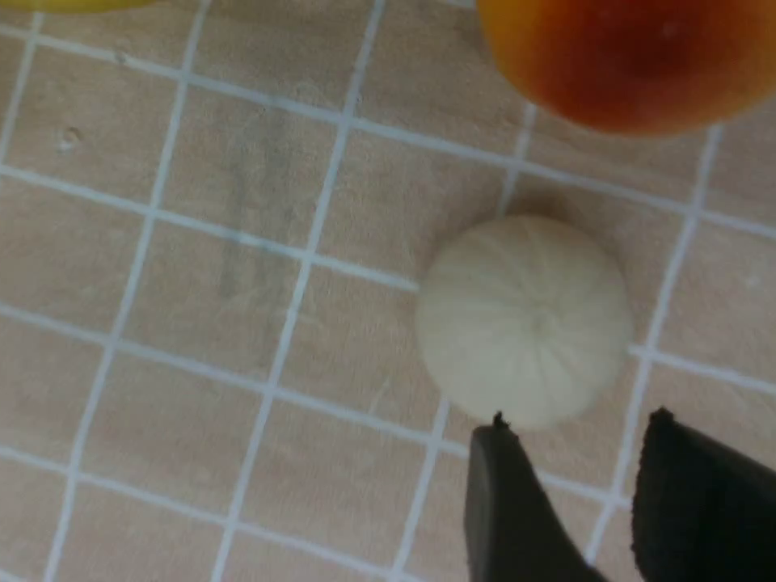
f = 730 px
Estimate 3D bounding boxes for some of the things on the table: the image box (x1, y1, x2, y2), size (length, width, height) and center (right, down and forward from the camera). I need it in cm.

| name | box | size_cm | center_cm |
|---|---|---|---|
| white round object | [416, 216, 633, 428] | [5.4, 5.3, 2.9] | [3.5, 0.8, 20.4] |

